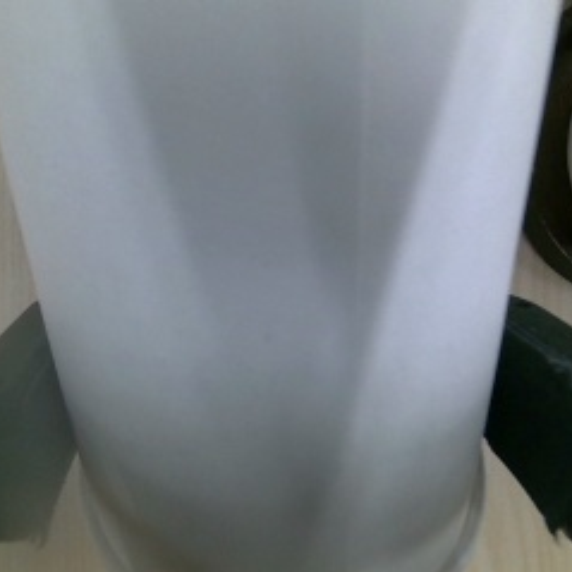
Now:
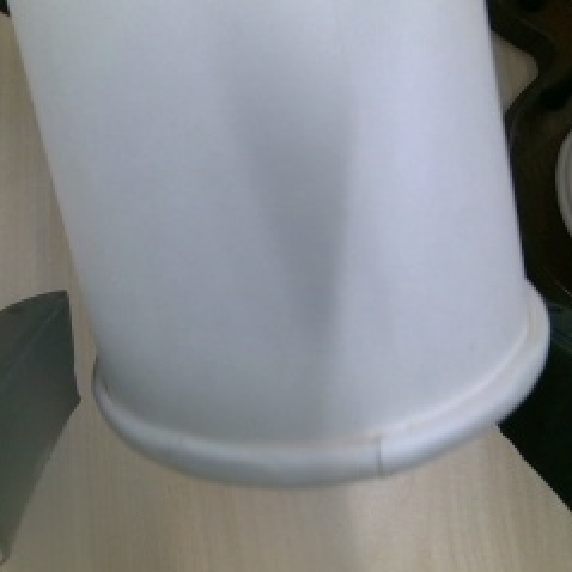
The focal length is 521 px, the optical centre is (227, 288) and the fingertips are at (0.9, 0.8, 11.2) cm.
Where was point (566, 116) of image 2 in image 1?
out of view
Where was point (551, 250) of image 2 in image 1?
[549, 199]
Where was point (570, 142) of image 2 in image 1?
out of view
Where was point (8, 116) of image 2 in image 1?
out of view
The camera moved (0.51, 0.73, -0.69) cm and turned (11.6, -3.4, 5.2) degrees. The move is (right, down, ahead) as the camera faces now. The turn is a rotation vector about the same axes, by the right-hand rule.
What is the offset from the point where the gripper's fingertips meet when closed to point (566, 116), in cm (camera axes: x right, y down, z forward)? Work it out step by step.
In image 1: out of view, so can't triangulate
Depth: about 17.5 cm
Right of the camera = (x - centre x) * depth / focal length = (566 - 227) * 17.5 / 521 = 11.4 cm
Down from the camera = (y - centre y) * depth / focal length = (116 - 288) * 17.5 / 521 = -5.8 cm
From the fingertips = (right, down, depth) - fingertips = (11.4, -5.8, 17.5) - (0.9, 0.8, 11.2) = (10.5, -6.6, 6.3) cm
If I closed now, would that point be between the fingertips? no
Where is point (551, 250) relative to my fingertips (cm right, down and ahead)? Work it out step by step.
In image 1: (549, 199)
Lens distortion: small
Without the rotation = (549, 199) rotated by (-11.6, 3.4, -5.2) degrees = (581, 273)
Parallax in x = 581 - 551 = 30 px
Pixels from centre = 581 - 227 = 354 px
Depth = (focal length * move right - pixels from centre * move ahead) / parallax = (521 * 0.51 - 354 * (-0.69)) / 30 = (265.71 - (-244.26)) / 30 = 509.97 / 30 = 17.0 cm
Right of the camera = (x - centre x) * depth / focal length = (551 - 227) * 17.0 / 521 = 10.6 cm
Down from the camera = (y - centre y) * depth / focal length = (250 - 288) * 17.0 / 521 = -1.2 cm
From the fingertips = (right, down, depth) - fingertips = (10.6, -1.2, 17.0) - (0.9, 0.8, 11.2) = (9.7, -2.0, 5.8) cm
If I closed now, would that point be between the fingertips? no
